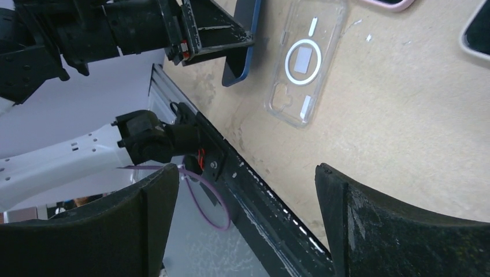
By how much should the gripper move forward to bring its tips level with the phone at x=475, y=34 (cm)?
It's 9.3 centimetres.
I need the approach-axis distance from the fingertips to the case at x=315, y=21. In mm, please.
The case at x=315, y=21: 211 millimetres.
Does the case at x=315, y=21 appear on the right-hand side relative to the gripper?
Yes.
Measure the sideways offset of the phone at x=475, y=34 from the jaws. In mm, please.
For the phone at x=475, y=34: 166 millimetres to the right.
